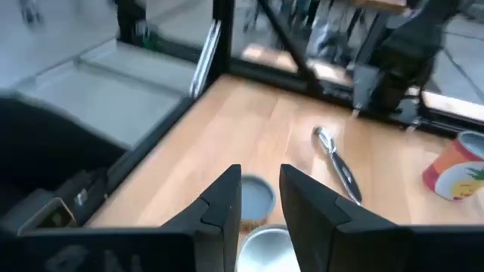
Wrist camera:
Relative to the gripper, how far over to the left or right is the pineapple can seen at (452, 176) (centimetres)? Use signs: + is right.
28.8
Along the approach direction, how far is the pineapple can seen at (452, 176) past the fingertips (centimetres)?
20.7
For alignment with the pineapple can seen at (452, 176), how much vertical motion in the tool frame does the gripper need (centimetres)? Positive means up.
-12.1
